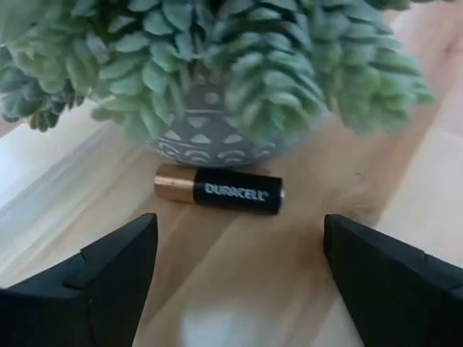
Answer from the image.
**Question:** Next target the black-and-copper battery at (x=219, y=188): what gripper-frame move gets the fingertips there?
**Answer:** 8 mm left, 13 mm up, 7 mm forward

